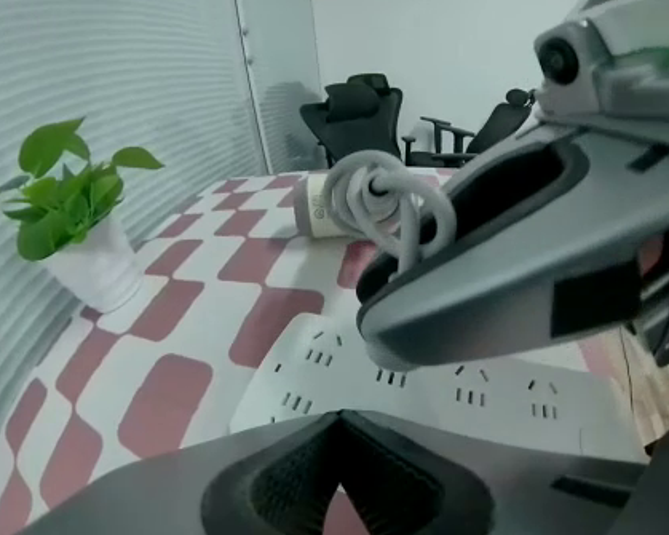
In this image, the depth of the point at (x=390, y=264) is roughly 0.093 m.
Relative to the camera, the point at (x=115, y=309) sits at a depth of 0.226 m.
Looking through the camera, the point at (x=174, y=309) is about 0.219 m away.
Straight-line distance, the point at (x=455, y=186) to the point at (x=235, y=285): 0.218 m.
Going straight from the point at (x=428, y=409) to the point at (x=406, y=438) covers 0.052 m.
From the lens, the point at (x=235, y=285) is about 0.239 m away.
